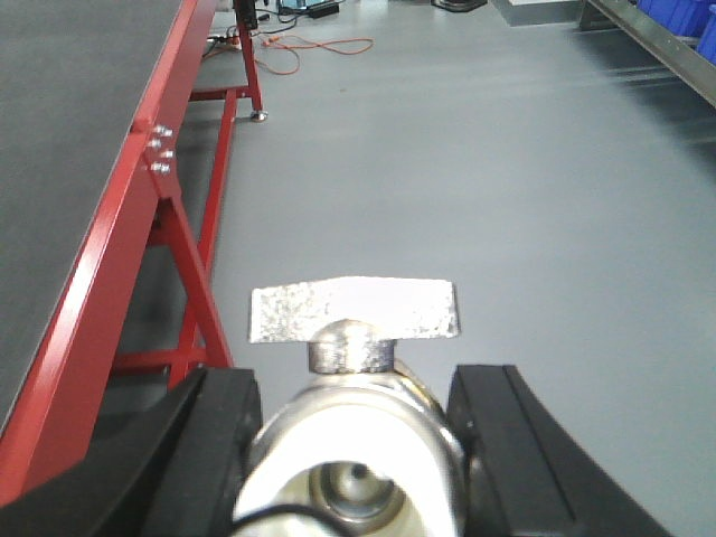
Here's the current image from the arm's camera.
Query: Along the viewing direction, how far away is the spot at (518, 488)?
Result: It's roughly 3.3 inches from the lens.
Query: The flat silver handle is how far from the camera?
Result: Close to 5.8 inches.
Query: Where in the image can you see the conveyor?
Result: (67, 134)
